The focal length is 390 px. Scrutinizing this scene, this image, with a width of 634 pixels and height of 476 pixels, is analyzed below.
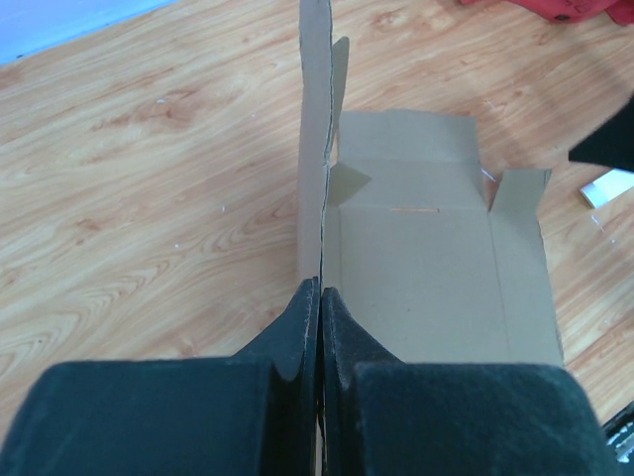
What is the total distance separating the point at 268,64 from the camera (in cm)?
49.6

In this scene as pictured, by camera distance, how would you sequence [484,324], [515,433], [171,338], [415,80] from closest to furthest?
[515,433] → [171,338] → [484,324] → [415,80]

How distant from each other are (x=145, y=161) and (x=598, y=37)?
2.140ft

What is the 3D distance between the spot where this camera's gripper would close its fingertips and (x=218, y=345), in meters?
0.283

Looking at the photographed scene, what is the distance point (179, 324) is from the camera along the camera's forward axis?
39.8 cm

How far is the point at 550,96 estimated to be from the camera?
1.706ft

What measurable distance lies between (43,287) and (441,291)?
16.67 inches

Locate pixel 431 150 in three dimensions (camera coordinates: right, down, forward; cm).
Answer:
(13.5, -11.3, 48.1)

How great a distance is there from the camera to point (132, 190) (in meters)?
0.434

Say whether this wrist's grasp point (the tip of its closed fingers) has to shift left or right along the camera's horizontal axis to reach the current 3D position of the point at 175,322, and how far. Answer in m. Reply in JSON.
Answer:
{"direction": "left", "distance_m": 0.152}

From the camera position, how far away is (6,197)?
16.48 inches

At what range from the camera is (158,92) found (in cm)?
47.1

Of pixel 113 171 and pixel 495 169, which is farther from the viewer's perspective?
pixel 495 169

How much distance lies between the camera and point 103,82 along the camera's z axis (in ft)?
1.536

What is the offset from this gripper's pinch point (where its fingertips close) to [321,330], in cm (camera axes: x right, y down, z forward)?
(0.0, 0.4, -5.1)

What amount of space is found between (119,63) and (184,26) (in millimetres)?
98

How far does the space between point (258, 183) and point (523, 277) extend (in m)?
0.325

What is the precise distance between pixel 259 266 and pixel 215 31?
0.321m

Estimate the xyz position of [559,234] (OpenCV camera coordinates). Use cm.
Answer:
(28.5, -0.8, 46.3)

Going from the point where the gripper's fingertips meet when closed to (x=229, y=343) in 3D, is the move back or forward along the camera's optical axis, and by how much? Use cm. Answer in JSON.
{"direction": "forward", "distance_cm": 24.8}

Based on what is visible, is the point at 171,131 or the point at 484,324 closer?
the point at 484,324

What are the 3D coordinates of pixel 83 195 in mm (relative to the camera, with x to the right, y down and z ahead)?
(-267, -51, 427)

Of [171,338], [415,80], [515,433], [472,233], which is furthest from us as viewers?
[415,80]

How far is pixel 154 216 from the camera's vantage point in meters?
0.428

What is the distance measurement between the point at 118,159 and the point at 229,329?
0.236 metres

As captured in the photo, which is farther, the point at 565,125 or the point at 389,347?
the point at 565,125

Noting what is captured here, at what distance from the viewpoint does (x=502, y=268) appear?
0.444 meters
